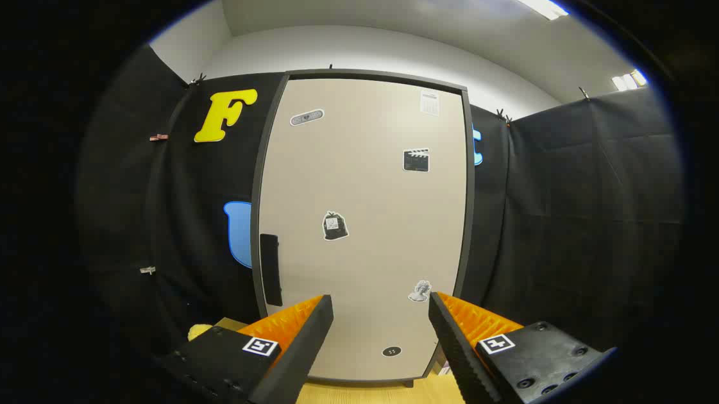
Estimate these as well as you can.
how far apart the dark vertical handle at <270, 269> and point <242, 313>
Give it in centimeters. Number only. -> 61.5
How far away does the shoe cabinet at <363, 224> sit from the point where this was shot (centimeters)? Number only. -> 33.3
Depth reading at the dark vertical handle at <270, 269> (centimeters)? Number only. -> 32.8
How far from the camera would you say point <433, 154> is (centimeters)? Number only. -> 33.6
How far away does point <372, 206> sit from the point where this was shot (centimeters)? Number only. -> 33.3
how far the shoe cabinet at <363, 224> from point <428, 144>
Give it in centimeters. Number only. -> 19.2
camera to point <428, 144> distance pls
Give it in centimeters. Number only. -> 33.7
